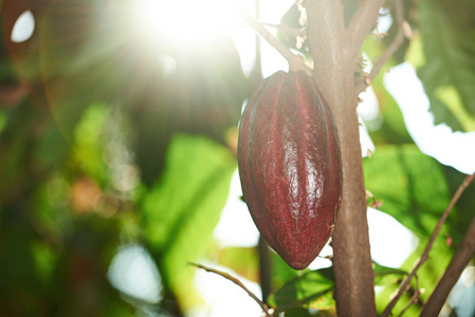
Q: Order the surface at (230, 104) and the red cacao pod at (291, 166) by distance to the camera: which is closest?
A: Looks like the red cacao pod at (291, 166).
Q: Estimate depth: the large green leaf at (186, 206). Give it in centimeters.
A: Maybe 102.8cm.
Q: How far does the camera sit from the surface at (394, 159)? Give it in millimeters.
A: Roughly 828mm.
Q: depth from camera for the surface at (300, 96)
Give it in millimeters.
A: 604mm or so.
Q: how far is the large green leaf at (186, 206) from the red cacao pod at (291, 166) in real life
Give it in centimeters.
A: Roughly 46.6cm in a straight line.
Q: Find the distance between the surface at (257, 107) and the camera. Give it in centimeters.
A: The camera is 60.9cm from the surface at (257, 107).
